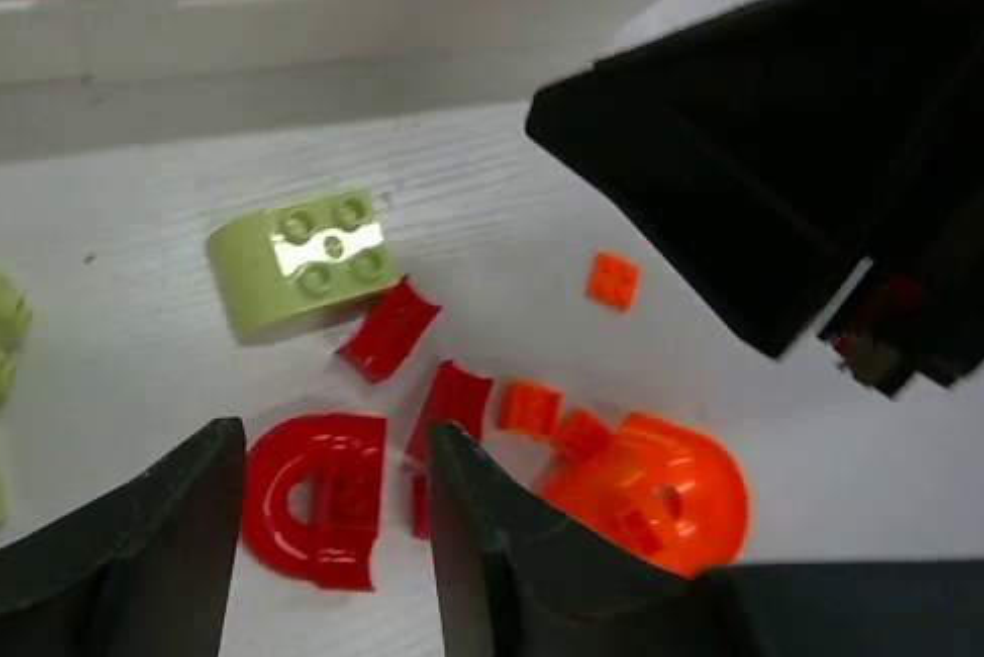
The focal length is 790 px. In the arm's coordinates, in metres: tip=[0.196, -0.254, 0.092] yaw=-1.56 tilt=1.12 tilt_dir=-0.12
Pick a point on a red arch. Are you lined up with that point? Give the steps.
Red arch: pixel (322, 510)
Where the gripper would land, going straight down: (285, 462)
Offset right in the picture ≈ 0.011 m
Offset up in the picture ≈ -0.013 m
Picture right, in the arm's axes = (cos(yaw), sin(yaw)) = (cos(-1.56), sin(-1.56)) = (0.011, -1.000)
Picture up, in the arm's axes = (-sin(yaw), cos(yaw)) = (1.000, 0.011)
Move = offset right × picture right + offset up × picture up = 0.011 × (0.011, -1.000) + (-0.013) × (1.000, 0.011) = (-0.013, -0.011) m
Target = tip + move = (0.196, -0.254) + (-0.013, -0.011) = (0.183, -0.265) m
Length of the move = √((-0.013)² + (-0.011)²) = 0.017 m
Lined up (within 0.02 m)? 0.017 < 0.02, so yes
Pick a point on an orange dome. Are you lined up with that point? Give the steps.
Orange dome: pixel (655, 490)
Where the gripper would land, going straight down: (285, 462)
Offset right in the picture ≈ 0.112 m
Offset up in the picture ≈ -0.007 m
Picture right, in the arm's axes = (cos(yaw), sin(yaw)) = (cos(-1.56), sin(-1.56)) = (0.011, -1.000)
Picture up, in the arm's axes = (-sin(yaw), cos(yaw)) = (1.000, 0.011)
Move = offset right × picture right + offset up × picture up = 0.112 × (0.011, -1.000) + (-0.007) × (1.000, 0.011) = (-0.006, -0.112) m
Target = tip + move = (0.196, -0.254) + (-0.006, -0.112) = (0.190, -0.366) m
Length of the move = √((-0.006)² + (-0.112)²) = 0.112 m
Lined up (within 0.02 m)? 0.112 ≥ 0.02, so no
